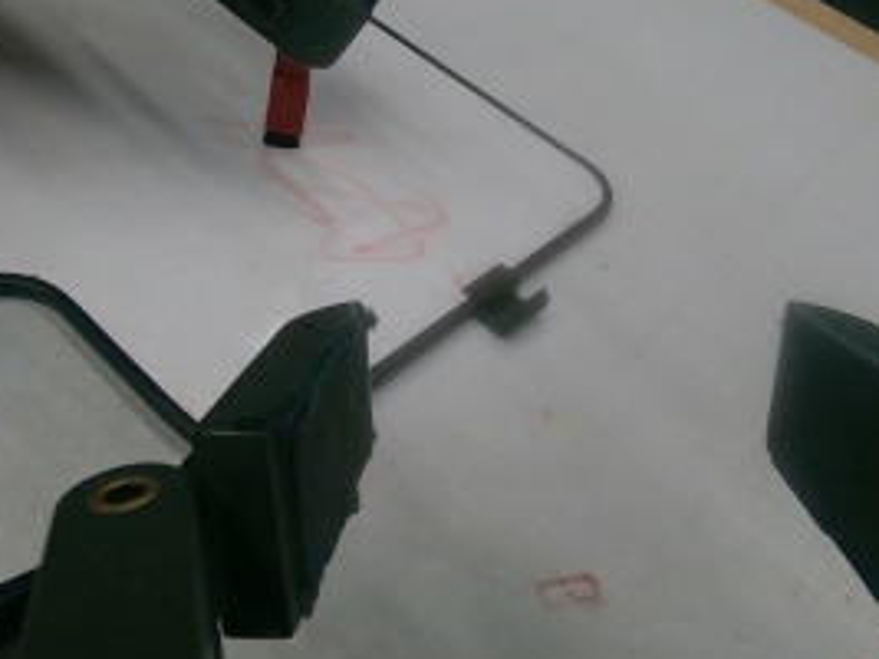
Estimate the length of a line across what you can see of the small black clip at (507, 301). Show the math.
Physical size: about 1.7 cm
Opposite edges: (484, 278), (526, 320)
Size in pixels = sqrt((526 - 484)^2 + (320 - 278)^2) = 59 px
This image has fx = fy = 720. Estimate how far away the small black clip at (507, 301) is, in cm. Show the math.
Distance from the camera = focal length * physical size / size in pixels = 720 * 1.7 / 59 = 20.7 cm
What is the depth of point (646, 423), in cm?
19.2
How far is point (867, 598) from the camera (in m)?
0.174
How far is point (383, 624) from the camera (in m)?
0.144
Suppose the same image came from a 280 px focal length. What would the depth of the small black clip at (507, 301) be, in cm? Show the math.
Distance from the camera = focal length * physical size / size in pixels = 280 * 1.7 / 59 = 8.1 cm
